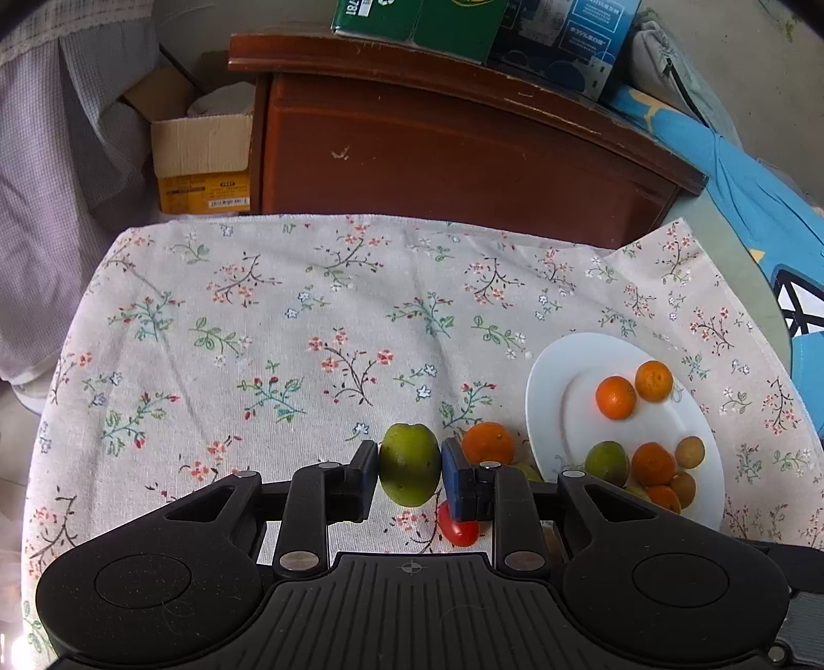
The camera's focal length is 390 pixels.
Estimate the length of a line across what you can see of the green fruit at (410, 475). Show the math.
Actual size ~ 3.4 cm
Edges: (410, 424), (410, 508)
Size in the image = 508 - 424 = 84 px
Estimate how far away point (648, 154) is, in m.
0.291
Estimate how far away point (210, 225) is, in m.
0.279
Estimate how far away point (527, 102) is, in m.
0.247
